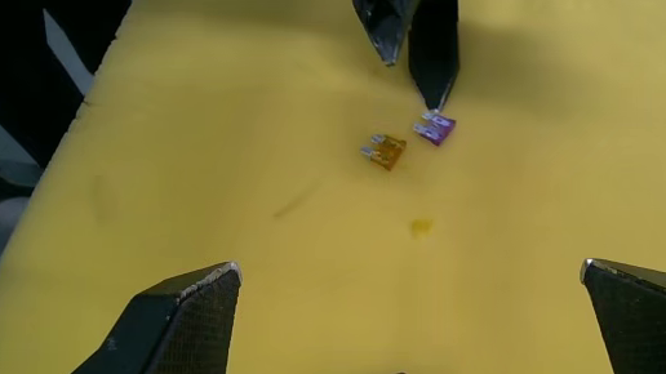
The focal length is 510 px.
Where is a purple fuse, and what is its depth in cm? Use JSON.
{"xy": [435, 127], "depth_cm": 26.3}
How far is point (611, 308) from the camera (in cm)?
9.3
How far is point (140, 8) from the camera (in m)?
0.29
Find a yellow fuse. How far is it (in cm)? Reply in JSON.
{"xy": [383, 150], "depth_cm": 25.4}
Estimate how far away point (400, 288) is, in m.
0.22
